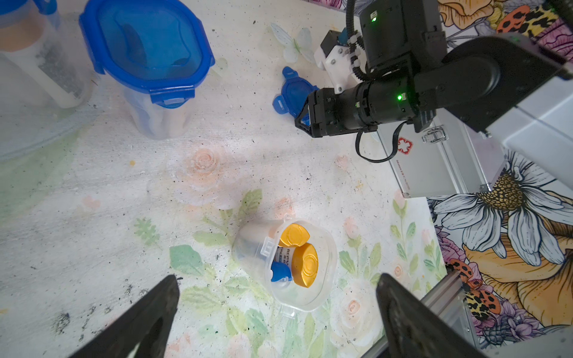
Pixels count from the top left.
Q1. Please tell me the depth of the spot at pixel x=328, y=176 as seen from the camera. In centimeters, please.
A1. Roughly 41.0cm.

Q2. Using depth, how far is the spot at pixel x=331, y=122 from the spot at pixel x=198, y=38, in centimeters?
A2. About 19.9cm, straight-line.

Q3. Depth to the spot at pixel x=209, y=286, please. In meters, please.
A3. 0.274m or so.

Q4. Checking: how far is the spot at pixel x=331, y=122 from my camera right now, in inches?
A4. Estimated at 11.9in.

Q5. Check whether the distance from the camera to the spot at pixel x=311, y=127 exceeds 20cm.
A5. Yes

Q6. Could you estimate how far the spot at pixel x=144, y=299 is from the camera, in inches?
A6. That's 3.0in.

